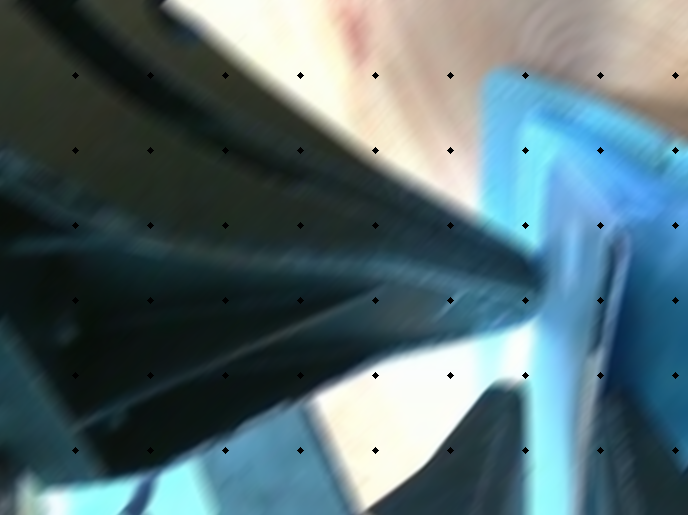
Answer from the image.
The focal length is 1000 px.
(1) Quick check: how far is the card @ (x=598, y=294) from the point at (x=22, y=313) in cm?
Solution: Approx. 8.1 centimeters
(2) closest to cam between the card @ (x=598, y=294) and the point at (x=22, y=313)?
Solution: The point at (x=22, y=313)
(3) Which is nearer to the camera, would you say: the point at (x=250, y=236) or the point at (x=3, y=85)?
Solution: The point at (x=3, y=85)
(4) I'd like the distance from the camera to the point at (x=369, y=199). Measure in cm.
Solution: Approx. 15.6 centimeters
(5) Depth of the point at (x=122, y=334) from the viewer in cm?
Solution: Approx. 15.8 centimeters
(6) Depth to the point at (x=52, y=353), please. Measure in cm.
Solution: Approx. 14.5 centimeters
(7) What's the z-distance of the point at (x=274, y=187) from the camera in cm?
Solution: Approx. 14.1 centimeters
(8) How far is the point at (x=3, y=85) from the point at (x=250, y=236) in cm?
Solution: Approx. 3.7 centimeters
